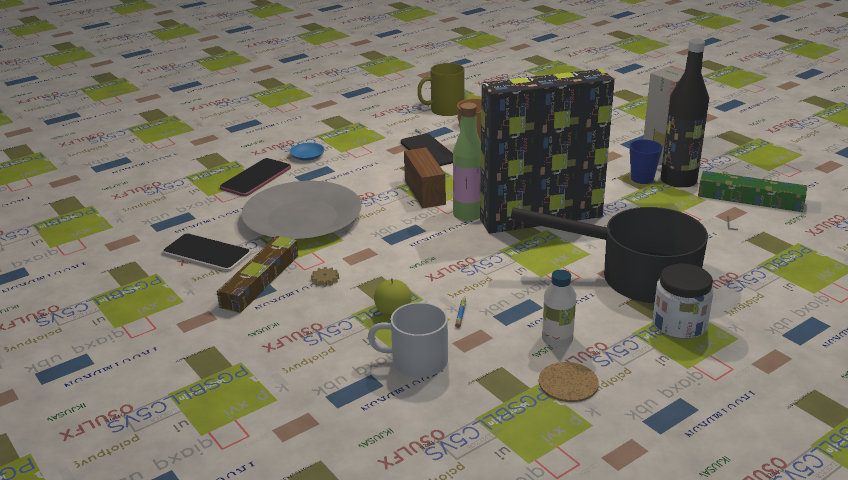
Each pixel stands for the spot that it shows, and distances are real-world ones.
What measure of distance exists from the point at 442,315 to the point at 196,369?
0.39 m

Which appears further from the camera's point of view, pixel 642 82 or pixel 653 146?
pixel 642 82

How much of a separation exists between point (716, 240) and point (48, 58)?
6.385 feet

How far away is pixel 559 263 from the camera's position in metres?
1.72

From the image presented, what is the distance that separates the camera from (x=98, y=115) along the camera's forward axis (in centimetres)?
234.7

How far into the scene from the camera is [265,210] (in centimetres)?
189.5

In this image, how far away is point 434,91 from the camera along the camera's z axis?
2.28 m

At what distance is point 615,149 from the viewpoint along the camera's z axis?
2119 millimetres

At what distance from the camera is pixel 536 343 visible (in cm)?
151.6

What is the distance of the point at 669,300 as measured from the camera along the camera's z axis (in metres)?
1.49

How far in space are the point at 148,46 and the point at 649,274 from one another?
1.80 m

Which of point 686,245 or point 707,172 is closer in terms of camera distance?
point 686,245

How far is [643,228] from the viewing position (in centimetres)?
171.6

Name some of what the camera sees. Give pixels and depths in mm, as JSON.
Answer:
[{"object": "mug", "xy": [445, 88], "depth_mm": 2261}]

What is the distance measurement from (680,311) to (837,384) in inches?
9.83

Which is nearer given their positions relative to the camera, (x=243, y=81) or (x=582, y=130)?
(x=582, y=130)

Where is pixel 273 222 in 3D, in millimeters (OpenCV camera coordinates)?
(-296, -34, 1861)

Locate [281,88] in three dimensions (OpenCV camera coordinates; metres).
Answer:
(-0.373, -0.397, 2.475)
